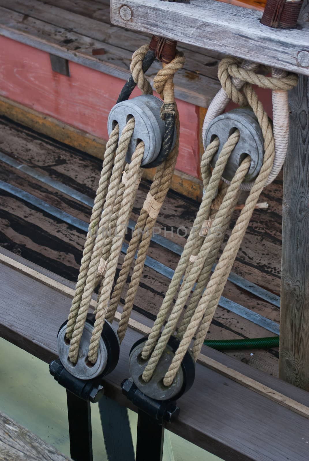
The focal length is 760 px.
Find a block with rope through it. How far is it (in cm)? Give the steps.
Location: (244, 142)
Opposite edges: (229, 111), (249, 181)
Apparent size = sqrt((249 - 229)^2 + (181 - 111)^2) = 73 px
Physical size ≈ 16.7 cm
Distance from the camera = focal length * physical size / apparent size = 760 * 16.7 / 73 = 173.9 cm
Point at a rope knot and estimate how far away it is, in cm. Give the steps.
Location: (250, 78)
Opposite edges: (218, 75), (296, 84)
Apparent size = sqrt((296 - 218)^2 + (84 - 75)^2) = 79 px
Physical size ≈ 17.8 cm
Distance from the camera = focal length * physical size / apparent size = 760 * 17.8 / 79 = 171.2 cm
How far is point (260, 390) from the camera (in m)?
2.150
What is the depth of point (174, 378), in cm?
192.4
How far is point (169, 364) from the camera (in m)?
1.926
